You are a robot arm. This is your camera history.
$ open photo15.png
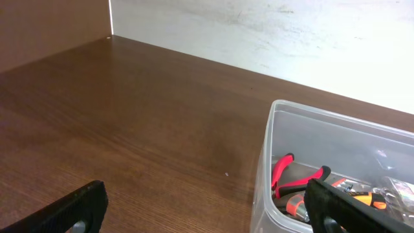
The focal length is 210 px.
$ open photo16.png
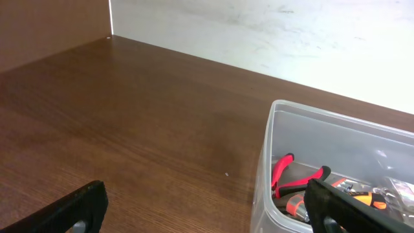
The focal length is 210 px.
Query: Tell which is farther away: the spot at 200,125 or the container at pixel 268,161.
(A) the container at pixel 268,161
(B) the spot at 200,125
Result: B
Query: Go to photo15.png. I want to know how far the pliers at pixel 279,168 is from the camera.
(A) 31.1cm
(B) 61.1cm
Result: A
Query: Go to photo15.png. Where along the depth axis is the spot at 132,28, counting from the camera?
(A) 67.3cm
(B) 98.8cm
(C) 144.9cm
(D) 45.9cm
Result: A
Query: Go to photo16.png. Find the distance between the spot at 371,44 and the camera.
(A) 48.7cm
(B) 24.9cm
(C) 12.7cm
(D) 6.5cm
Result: A
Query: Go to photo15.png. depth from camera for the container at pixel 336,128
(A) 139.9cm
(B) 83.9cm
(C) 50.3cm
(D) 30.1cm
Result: D
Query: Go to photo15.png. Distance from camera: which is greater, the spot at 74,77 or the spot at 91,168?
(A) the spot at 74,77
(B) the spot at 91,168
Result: A
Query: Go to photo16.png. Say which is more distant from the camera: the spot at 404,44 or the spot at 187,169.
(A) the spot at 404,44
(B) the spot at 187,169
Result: A
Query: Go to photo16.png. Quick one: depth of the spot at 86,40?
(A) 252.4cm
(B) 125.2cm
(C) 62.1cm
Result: C
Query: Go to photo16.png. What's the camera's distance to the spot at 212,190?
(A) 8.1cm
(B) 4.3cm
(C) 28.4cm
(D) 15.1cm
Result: C
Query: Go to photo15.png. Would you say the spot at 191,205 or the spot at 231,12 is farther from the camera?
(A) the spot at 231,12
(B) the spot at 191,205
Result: A
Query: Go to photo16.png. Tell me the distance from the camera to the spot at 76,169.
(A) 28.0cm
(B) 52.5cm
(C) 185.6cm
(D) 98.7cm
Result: A
